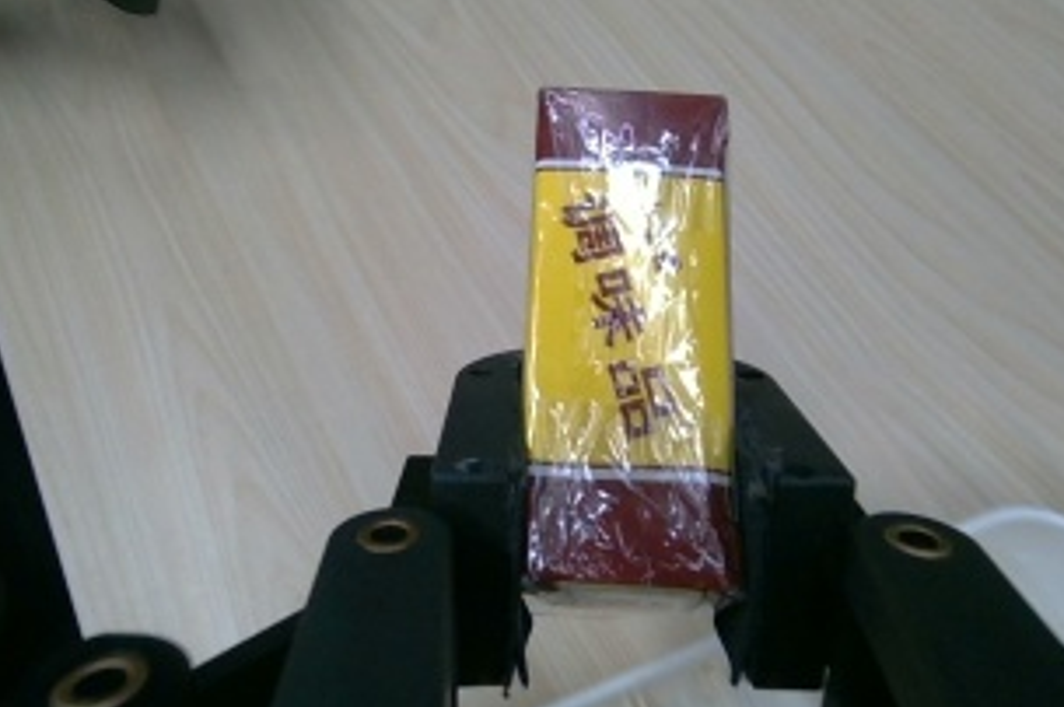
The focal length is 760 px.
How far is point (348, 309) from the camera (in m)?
0.321
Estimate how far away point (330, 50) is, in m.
0.388
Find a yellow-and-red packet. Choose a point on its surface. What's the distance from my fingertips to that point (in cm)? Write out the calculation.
Where the fingertips would meet: at (591, 401), depth ≈ 11.2 cm
Yellow-and-red packet: at (628, 383), depth ≈ 8.7 cm
Forward = object depth - fingertip depth = 8.7 - 11.2 = -2.5 cm
Right of the fingertips ≈ 0.2 cm
Down from the fingertips ≈ -0.3 cm
Straight-line distance = sqrt(forward^2 + right^2 + down^2) = sqrt((-2.5)^2 + 0.2^2 + (-0.3)^2) = 2.5 cm
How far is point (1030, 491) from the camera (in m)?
0.270
